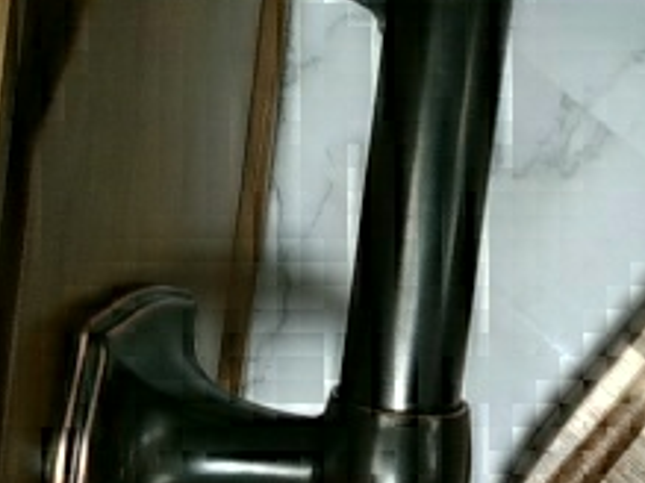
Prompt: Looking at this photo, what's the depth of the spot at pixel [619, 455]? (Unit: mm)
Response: Approx. 210 mm

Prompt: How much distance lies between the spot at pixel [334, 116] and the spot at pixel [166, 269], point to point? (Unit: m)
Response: Approx. 0.072 m

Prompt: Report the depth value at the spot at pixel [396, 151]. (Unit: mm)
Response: Approx. 144 mm

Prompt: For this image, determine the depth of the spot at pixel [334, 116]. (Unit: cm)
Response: Approx. 23.0 cm

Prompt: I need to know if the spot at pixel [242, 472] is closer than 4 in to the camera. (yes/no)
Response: No

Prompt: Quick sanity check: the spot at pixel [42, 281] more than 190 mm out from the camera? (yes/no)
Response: No

